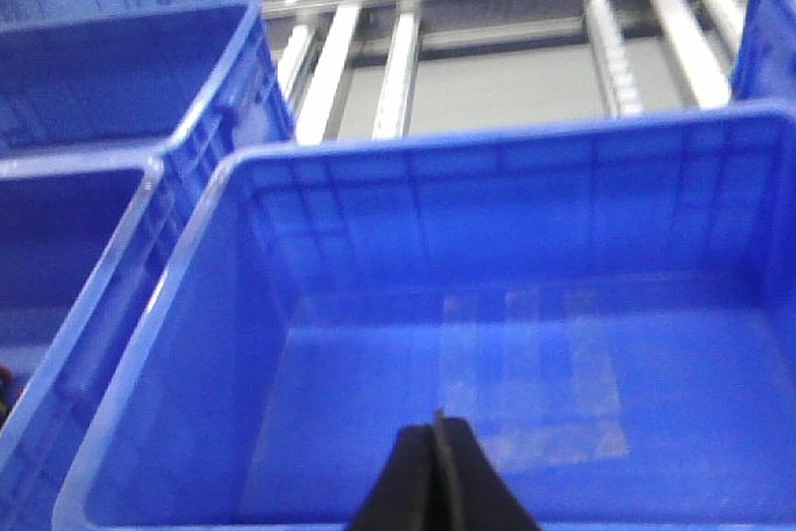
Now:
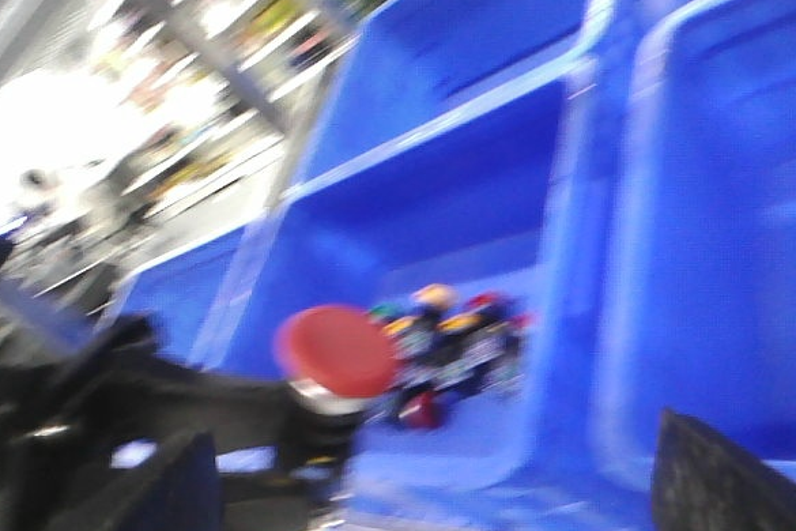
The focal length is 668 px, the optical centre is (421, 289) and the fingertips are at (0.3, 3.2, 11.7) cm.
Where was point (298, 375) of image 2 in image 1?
out of view
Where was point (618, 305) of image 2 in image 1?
[116, 386]
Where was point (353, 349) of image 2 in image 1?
out of view
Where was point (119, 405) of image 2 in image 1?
out of view
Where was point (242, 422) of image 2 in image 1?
out of view
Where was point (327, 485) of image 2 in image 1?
out of view
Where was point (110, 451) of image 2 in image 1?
out of view
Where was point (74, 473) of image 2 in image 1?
out of view
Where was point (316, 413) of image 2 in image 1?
out of view
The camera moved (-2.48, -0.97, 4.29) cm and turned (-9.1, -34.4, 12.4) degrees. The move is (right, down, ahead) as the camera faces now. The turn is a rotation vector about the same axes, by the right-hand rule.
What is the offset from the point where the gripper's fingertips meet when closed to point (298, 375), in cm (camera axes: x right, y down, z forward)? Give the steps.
In image 1: out of view, so can't triangulate
Estimated depth: about 19.7 cm
Right of the camera = (x - centre x) * depth / focal length = (298 - 421) * 19.7 / 668 = -3.6 cm
Down from the camera = (y - centre y) * depth / focal length = (375 - 289) * 19.7 / 668 = 2.5 cm
Offset = (right, down, depth) - fingertips = (-3.6, 2.5, 19.7) - (0.3, 3.2, 11.7) = (-3.9, -0.7, 8.0) cm
Between the fingers? no
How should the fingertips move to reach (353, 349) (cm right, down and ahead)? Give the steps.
In image 1: out of view, so can't triangulate
Estimated depth: about 20.2 cm
Right of the camera = (x - centre x) * depth / focal length = (353 - 421) * 20.2 / 668 = -2.1 cm
Down from the camera = (y - centre y) * depth / focal length = (349 - 289) * 20.2 / 668 = 1.8 cm
Offset = (right, down, depth) - fingertips = (-2.1, 1.8, 20.2) - (0.3, 3.2, 11.7) = (-2.4, -1.4, 8.5) cm
Between the fingers? no
